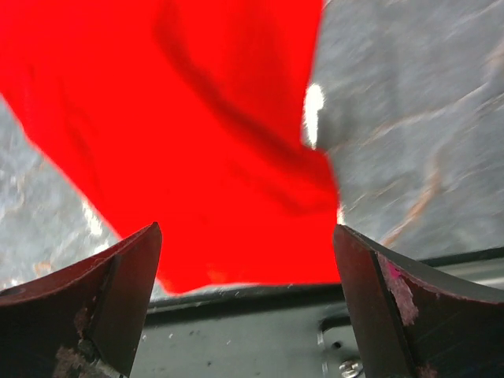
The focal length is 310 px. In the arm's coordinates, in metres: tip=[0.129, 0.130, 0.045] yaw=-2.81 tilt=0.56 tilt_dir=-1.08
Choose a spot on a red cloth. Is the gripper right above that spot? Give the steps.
Red cloth: at (163, 102)
Spot straight below the gripper: (253, 205)
Offset right in the picture ≈ -0.049 m
Offset up in the picture ≈ 0.059 m
Picture right, in the arm's axes = (cos(yaw), sin(yaw)) = (cos(-2.81), sin(-2.81)) = (-0.946, -0.326)
Picture up, in the arm's axes = (-sin(yaw), cos(yaw)) = (0.326, -0.946)
Move = offset right × picture right + offset up × picture up = -0.049 × (-0.946, -0.326) + 0.059 × (0.326, -0.946) = (0.066, -0.040) m
Target = tip + move = (0.129, 0.130) + (0.066, -0.040) = (0.195, 0.090) m
Distance to move = √(0.066² + (-0.040)²) = 0.077 m
Lined up (within 0.02 m)? 0.077 ≥ 0.02, so no
